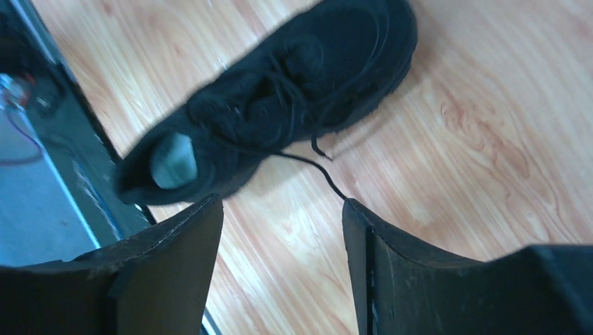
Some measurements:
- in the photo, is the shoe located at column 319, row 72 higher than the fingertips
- yep
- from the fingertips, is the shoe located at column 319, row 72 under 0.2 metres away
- yep
